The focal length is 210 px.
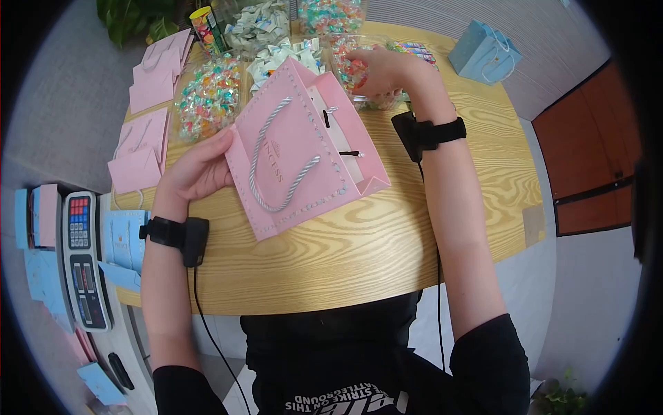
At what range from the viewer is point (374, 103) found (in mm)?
307

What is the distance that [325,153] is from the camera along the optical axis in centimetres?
15.4

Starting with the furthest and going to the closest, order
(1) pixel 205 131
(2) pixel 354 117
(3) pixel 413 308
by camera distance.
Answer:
(3) pixel 413 308
(1) pixel 205 131
(2) pixel 354 117

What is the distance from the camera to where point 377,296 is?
28.5cm

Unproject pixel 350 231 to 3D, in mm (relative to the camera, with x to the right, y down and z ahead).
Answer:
(39, 32, 296)

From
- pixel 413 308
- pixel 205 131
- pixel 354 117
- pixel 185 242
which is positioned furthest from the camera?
pixel 413 308

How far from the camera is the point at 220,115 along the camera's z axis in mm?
266

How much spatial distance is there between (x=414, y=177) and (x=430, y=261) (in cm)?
13.5

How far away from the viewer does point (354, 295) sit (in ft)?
0.93

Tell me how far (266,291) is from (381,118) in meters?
0.32

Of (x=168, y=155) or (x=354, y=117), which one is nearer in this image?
(x=354, y=117)

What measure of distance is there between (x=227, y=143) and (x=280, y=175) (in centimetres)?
9.4

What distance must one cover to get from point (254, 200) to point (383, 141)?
217 mm

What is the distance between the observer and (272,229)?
22.4 cm

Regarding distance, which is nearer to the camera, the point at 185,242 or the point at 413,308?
the point at 185,242

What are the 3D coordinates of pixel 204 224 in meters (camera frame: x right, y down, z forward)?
(-0.161, 0.021, 0.257)

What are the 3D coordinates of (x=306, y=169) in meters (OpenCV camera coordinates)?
(-0.013, -0.030, 0.159)

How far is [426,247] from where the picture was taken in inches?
11.74

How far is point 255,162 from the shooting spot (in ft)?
0.69

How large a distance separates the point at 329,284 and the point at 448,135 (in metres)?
0.25

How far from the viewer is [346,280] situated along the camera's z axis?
0.937 feet

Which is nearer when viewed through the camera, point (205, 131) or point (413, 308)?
point (205, 131)

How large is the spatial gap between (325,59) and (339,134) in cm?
17.0
